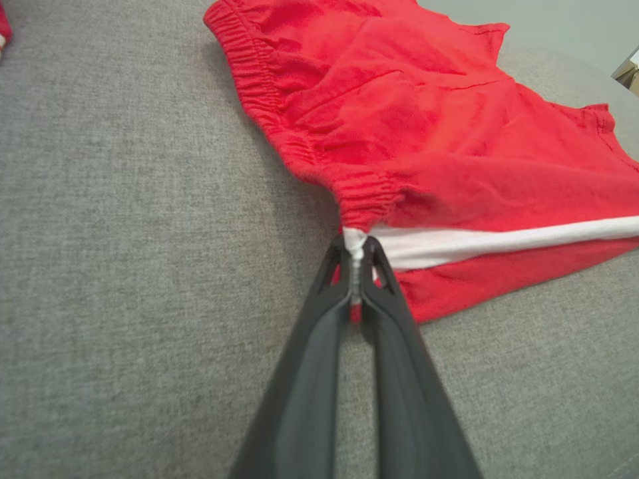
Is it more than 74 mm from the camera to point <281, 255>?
yes

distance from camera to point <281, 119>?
148 mm

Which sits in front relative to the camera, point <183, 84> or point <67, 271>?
point <67, 271>

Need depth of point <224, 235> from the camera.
116 mm

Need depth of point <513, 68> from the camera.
296 mm

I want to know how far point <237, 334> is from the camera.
103 mm

